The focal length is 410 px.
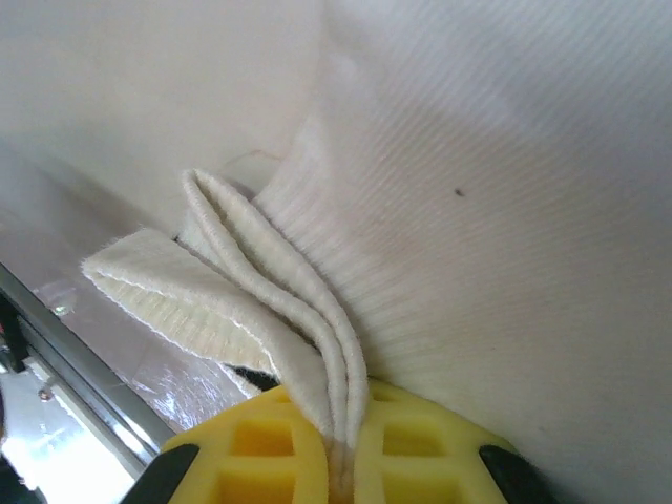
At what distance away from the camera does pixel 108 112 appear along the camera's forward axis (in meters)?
0.119

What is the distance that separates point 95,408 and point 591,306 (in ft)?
0.943

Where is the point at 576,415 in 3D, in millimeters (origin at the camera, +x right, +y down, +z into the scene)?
(41, 27, 69)

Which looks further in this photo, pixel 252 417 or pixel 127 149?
pixel 127 149

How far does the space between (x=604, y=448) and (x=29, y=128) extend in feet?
0.655

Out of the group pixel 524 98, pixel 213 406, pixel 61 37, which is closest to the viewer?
pixel 524 98

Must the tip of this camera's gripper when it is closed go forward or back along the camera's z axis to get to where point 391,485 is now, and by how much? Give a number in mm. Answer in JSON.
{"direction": "back", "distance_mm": 36}

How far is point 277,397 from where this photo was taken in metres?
0.079

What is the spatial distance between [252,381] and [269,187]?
0.153 ft

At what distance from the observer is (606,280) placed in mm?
59

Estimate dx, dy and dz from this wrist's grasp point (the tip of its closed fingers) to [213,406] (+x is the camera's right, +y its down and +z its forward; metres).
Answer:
(-0.047, 0.025, 0.061)

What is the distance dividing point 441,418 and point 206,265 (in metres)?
0.059

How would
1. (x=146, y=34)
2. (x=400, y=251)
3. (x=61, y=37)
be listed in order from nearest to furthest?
(x=400, y=251)
(x=146, y=34)
(x=61, y=37)

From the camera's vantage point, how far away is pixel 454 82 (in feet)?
0.199

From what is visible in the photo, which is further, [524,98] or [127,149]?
[127,149]

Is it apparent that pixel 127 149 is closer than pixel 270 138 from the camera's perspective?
No

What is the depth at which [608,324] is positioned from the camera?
0.199 ft

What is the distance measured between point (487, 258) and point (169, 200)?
89 millimetres

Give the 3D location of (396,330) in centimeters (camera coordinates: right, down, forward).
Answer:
(1.2, 1.5, 8.2)

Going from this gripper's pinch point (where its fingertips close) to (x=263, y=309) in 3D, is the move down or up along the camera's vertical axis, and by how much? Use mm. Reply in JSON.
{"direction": "up", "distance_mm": 22}

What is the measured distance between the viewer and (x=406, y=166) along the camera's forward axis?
0.230 ft

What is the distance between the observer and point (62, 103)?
133 mm

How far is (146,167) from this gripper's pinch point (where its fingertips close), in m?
0.084

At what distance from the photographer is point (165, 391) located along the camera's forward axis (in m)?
0.177

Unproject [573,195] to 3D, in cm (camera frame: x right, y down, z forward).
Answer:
(3.3, -0.8, 5.7)

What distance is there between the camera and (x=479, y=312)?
0.237 feet

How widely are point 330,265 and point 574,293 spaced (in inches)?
1.73
